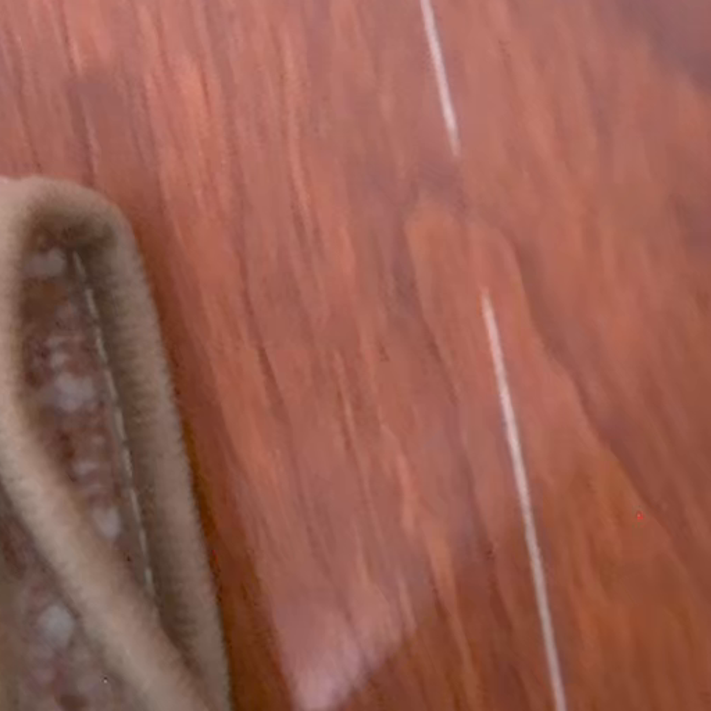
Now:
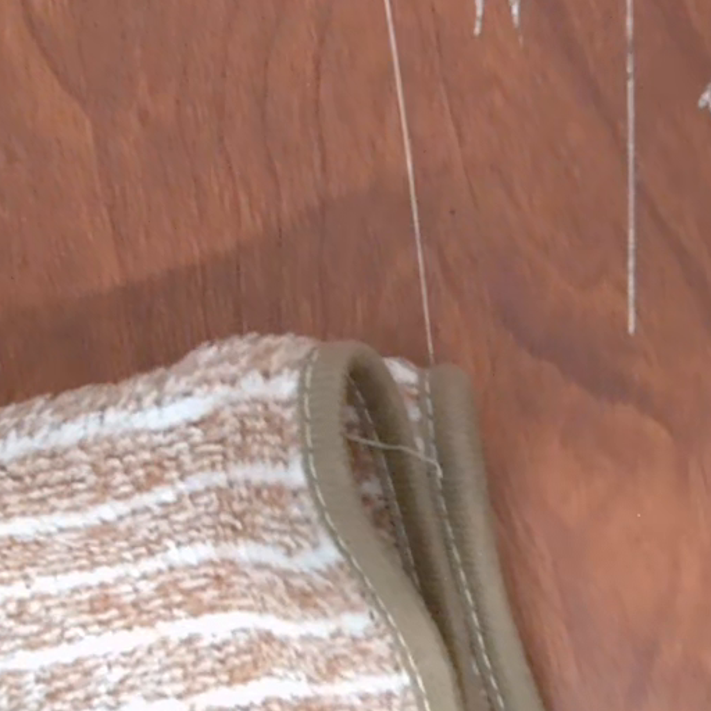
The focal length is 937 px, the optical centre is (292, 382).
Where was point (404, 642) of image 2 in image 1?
moved
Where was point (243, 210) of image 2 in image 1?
out of view
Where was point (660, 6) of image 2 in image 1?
out of view
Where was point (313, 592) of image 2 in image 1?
moved
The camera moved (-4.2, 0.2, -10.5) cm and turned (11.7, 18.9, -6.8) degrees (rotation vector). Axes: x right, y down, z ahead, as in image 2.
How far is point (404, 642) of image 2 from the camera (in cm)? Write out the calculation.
Match in image 1: it moved, so can't triangulate
Depth by eye: about 16.8 cm
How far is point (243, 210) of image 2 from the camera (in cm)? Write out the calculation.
Match in image 1: out of view, so can't triangulate
Depth by eye: about 19.7 cm
